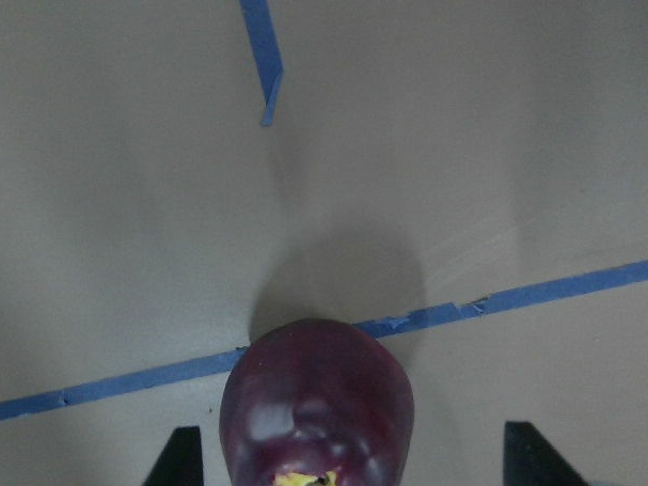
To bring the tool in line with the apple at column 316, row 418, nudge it left.
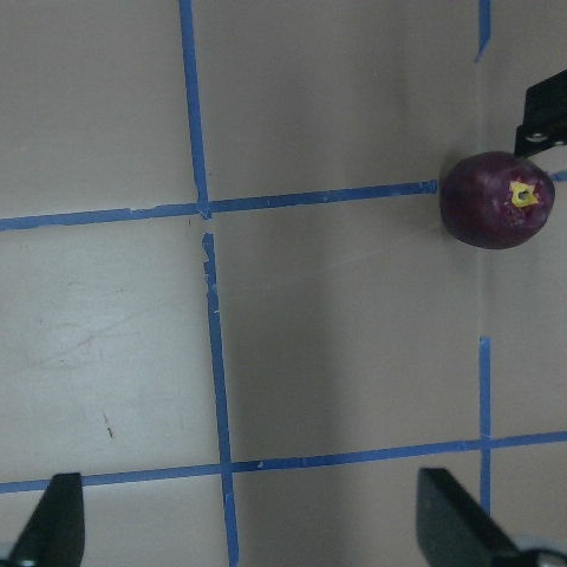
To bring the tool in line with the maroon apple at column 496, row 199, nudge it right.
